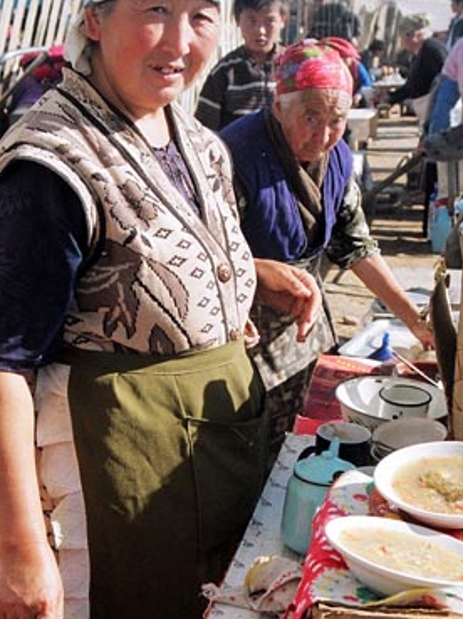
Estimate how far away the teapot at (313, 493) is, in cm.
188.3
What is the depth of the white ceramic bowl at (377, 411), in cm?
238.1
